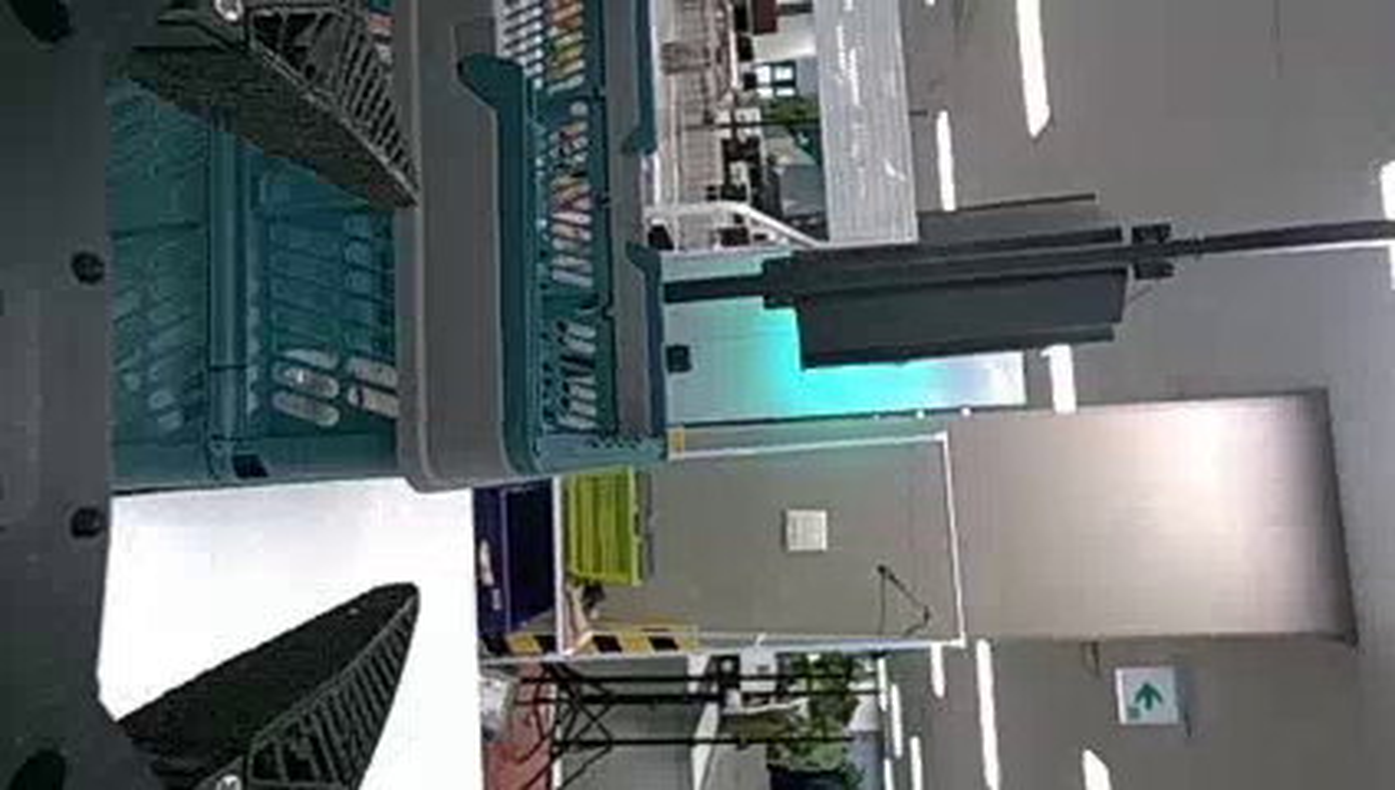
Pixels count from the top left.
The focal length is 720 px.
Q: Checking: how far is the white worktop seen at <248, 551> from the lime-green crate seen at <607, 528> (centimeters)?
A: about 161.1 centimeters
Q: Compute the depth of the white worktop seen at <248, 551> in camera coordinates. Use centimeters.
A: about 45.1 centimeters
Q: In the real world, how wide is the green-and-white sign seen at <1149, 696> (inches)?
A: about 10.1 inches
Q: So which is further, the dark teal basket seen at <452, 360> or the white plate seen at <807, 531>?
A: the white plate
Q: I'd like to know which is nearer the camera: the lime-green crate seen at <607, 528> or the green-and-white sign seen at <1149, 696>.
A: the lime-green crate
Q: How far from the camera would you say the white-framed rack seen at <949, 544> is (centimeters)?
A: about 216.4 centimeters
